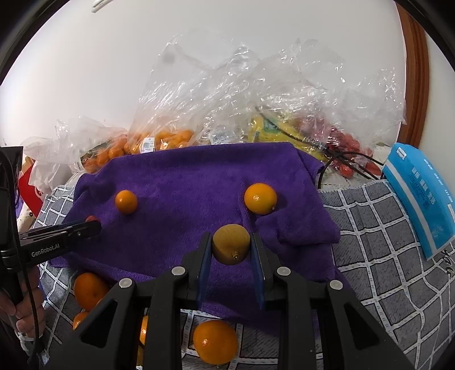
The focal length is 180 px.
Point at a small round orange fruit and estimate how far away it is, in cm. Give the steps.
Position in the image: (260, 198)
Opposite edges: (245, 191), (275, 206)
Size in pixels = √((275 - 245)² + (206 - 191)²) = 34 px
True size ≈ 3.5 cm
Depth = focal length × true size / size in pixels = 180 × 3.5 / 34 = 18.5 cm
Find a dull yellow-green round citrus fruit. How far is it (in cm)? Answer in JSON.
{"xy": [231, 244], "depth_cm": 10.6}
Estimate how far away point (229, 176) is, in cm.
24.5
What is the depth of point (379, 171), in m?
0.211
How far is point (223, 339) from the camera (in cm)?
8.5
